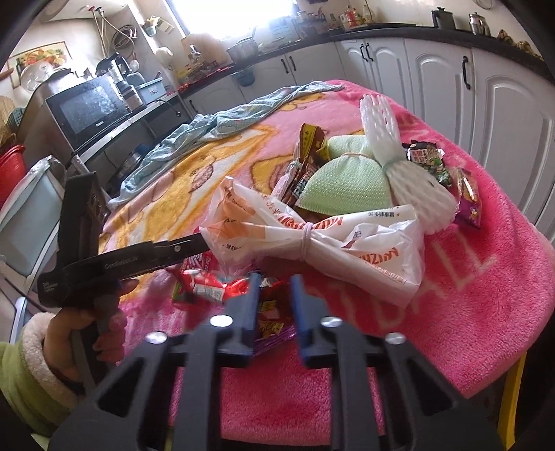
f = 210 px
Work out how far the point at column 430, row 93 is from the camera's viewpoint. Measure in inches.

23.4 in

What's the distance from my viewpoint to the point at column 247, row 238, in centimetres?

15.5 cm

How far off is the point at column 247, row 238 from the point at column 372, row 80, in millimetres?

1426 mm

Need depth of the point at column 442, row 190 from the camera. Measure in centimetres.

12.5 cm

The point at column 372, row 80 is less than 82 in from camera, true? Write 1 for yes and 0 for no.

1

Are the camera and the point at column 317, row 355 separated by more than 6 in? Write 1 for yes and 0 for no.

0

